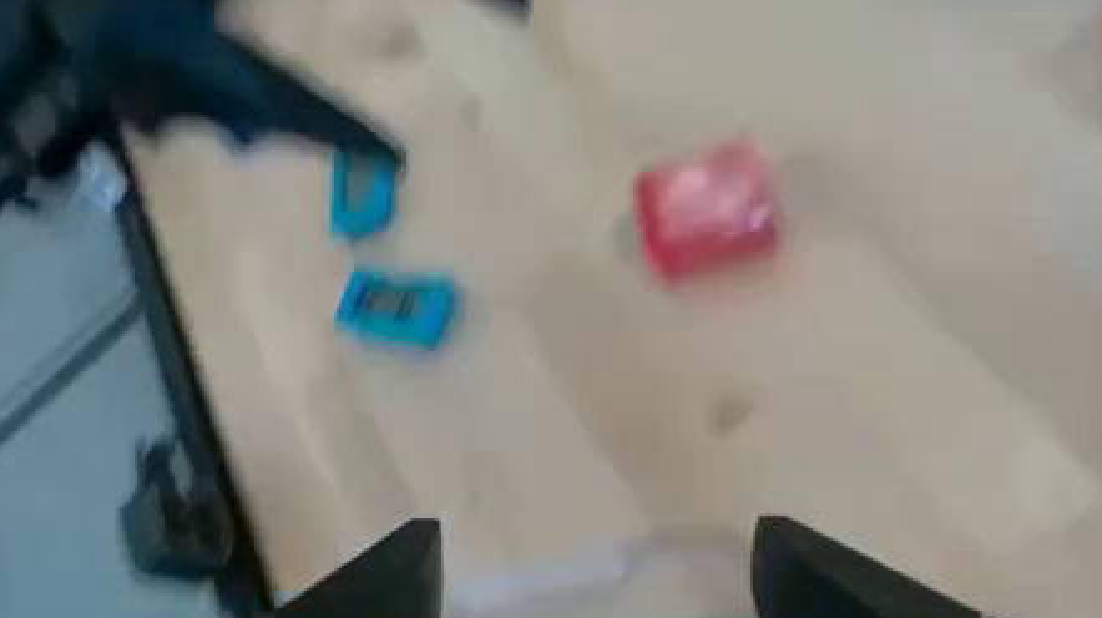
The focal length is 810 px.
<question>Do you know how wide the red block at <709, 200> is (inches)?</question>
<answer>2.2</answer>
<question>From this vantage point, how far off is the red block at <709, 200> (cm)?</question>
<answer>35.1</answer>
